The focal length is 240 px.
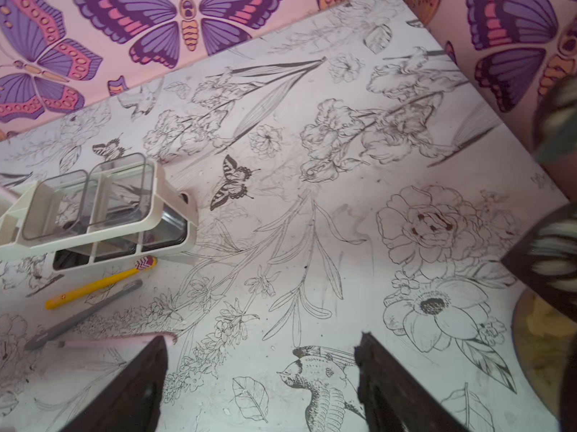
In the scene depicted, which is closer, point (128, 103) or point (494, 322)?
point (494, 322)

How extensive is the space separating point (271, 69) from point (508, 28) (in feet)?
1.078

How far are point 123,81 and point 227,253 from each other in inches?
18.62

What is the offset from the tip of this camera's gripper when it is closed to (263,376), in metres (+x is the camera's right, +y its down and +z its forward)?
(-0.018, 0.114, 0.169)

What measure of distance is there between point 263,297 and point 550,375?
25.7 centimetres

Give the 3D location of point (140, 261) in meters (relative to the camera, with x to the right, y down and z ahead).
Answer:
(-0.206, 0.058, 0.317)

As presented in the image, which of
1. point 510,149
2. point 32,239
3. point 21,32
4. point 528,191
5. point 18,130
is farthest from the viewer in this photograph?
point 18,130

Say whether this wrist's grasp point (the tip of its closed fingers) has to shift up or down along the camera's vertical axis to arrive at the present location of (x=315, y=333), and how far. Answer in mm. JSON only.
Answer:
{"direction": "down", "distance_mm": 71}

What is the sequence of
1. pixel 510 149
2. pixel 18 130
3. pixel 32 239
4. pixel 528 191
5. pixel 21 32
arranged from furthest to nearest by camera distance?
pixel 18 130 → pixel 21 32 → pixel 510 149 → pixel 528 191 → pixel 32 239

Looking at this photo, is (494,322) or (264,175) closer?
(494,322)

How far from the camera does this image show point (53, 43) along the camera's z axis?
1.338 feet

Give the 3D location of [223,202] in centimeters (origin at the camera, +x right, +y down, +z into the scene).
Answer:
(-9.8, -1.9, 35.2)

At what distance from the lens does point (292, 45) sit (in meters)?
0.455

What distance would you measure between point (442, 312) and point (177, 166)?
0.402 meters

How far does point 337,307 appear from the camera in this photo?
28.2cm

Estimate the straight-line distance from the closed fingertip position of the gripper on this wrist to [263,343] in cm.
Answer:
20.1

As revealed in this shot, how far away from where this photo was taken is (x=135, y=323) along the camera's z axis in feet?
0.988

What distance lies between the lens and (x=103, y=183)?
266 mm

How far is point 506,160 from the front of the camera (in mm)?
320

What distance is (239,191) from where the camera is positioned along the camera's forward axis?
35.5cm

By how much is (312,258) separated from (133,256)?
245 millimetres

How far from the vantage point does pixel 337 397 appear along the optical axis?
0.252 m

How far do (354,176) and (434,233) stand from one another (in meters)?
0.110

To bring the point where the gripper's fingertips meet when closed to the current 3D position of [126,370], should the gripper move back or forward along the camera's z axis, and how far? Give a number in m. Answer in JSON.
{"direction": "back", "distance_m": 0.024}

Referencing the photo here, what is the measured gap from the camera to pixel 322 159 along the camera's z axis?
1.167 feet

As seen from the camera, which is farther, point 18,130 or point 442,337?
point 18,130

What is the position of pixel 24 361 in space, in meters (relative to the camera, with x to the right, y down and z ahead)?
(-0.366, 0.189, 0.300)
